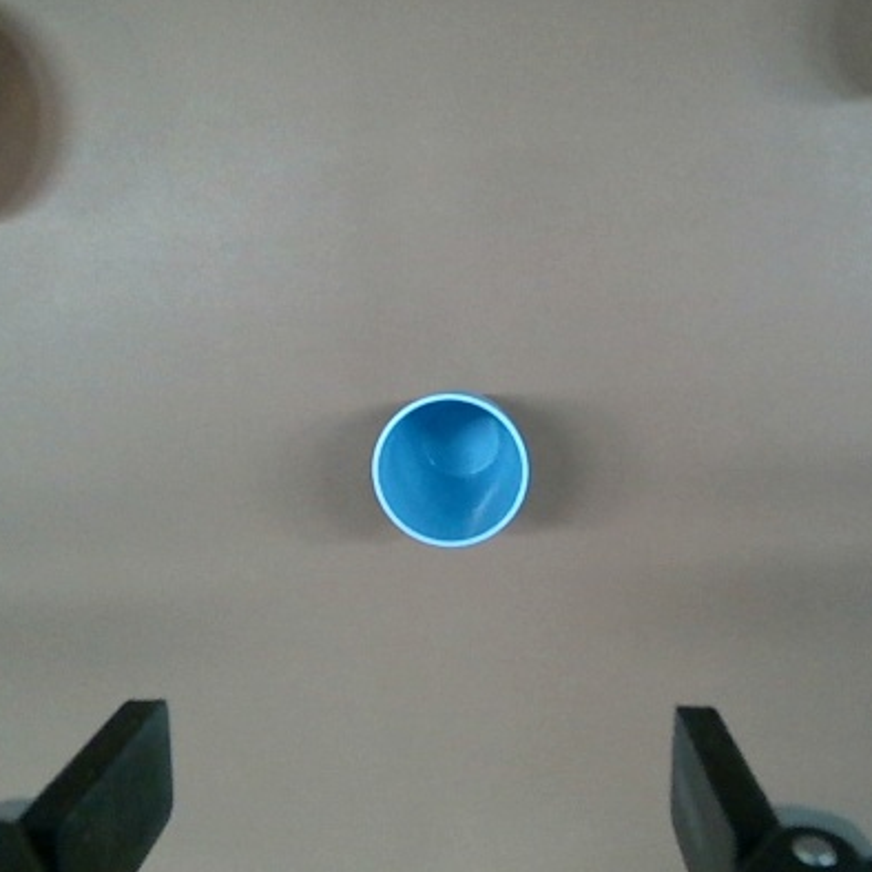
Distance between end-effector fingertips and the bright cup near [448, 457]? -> 0.376 metres
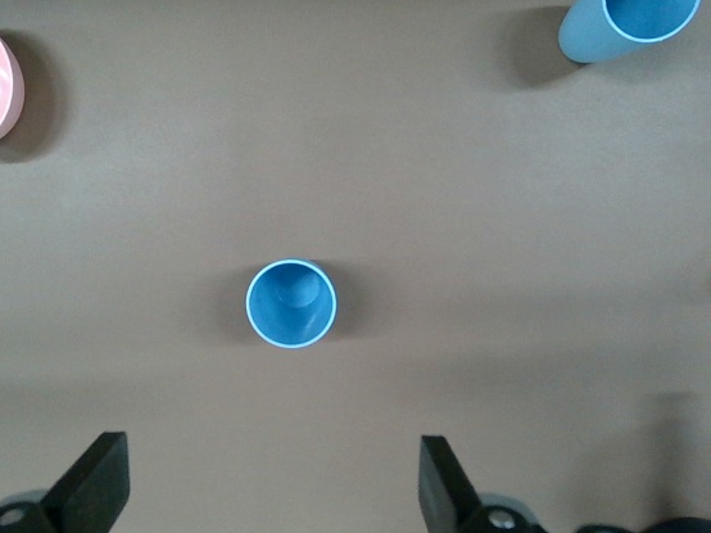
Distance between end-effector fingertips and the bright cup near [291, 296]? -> 0.376 metres
